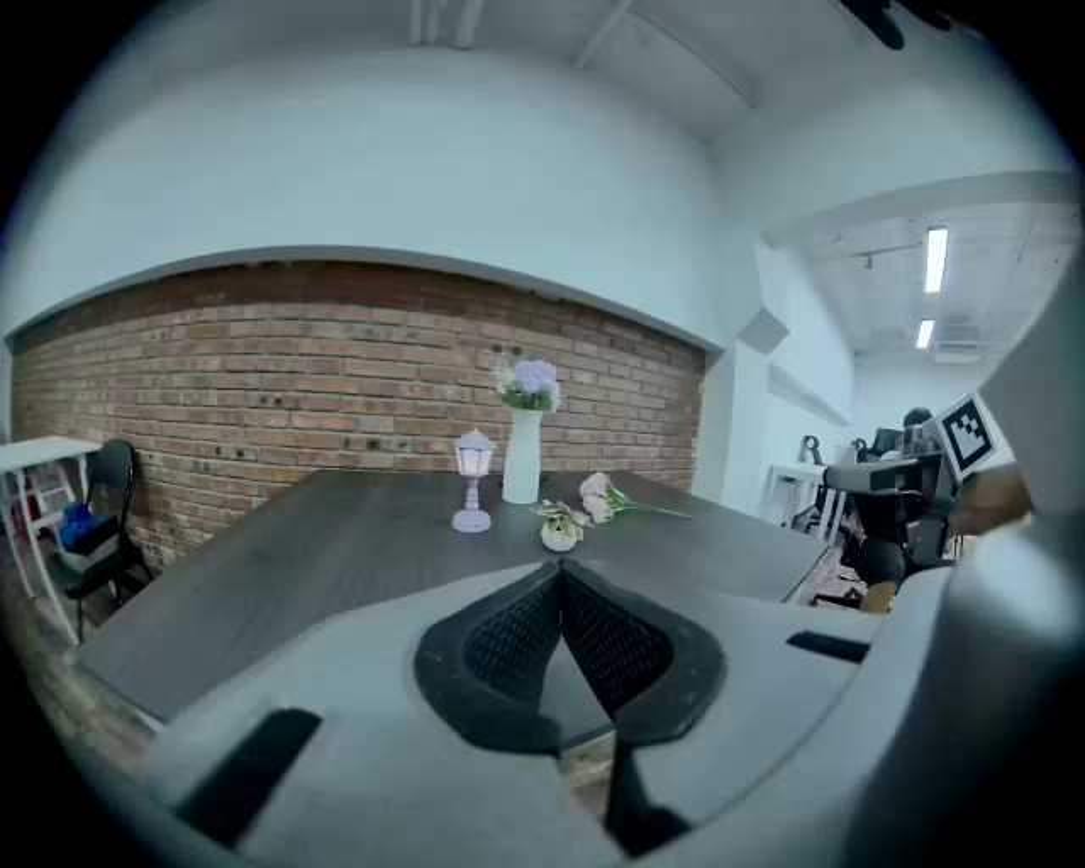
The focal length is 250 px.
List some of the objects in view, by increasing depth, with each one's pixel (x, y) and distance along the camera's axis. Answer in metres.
purple lantern lamp: [473, 450], 0.437 m
purple flower bouquet: [531, 385], 0.522 m
pale pink artificial flower: [597, 507], 0.567 m
pale pink artificial flower: [597, 485], 0.616 m
white vase: [523, 460], 0.625 m

